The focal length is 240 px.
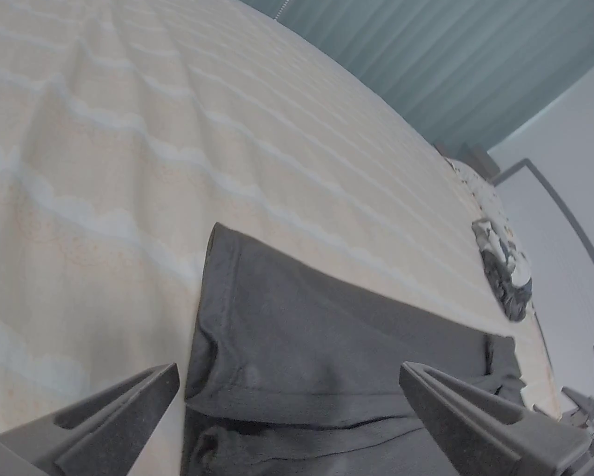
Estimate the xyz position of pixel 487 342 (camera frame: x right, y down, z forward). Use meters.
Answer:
(0.309, 0.163, 0.308)

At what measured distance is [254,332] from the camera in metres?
0.12

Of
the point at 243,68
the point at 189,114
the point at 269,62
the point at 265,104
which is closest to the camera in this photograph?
the point at 189,114

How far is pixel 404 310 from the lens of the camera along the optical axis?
22.3cm

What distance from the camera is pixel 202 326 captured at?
10.3 centimetres

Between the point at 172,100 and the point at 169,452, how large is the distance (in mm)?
239

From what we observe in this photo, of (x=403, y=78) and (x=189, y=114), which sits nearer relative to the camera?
(x=189, y=114)

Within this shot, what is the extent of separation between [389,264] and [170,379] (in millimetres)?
229

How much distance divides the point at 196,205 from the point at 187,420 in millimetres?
115

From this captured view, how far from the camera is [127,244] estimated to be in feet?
0.34

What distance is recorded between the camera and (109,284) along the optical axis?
0.09m

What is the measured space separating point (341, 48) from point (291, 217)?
1.46m

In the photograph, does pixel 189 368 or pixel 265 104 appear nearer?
pixel 189 368

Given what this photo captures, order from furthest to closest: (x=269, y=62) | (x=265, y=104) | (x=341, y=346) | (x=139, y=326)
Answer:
(x=269, y=62) → (x=265, y=104) → (x=341, y=346) → (x=139, y=326)

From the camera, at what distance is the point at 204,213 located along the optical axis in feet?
0.46

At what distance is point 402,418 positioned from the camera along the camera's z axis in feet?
0.46

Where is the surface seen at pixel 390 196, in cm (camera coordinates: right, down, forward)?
(14.3, -6.5, 35.8)

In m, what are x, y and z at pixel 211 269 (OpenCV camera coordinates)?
(-0.045, 0.017, 0.123)

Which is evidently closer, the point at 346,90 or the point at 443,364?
the point at 443,364

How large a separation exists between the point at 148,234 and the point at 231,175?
0.08 m

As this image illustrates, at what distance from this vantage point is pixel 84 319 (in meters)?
0.08

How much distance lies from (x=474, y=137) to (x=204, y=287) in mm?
2099

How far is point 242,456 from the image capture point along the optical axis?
0.08 metres
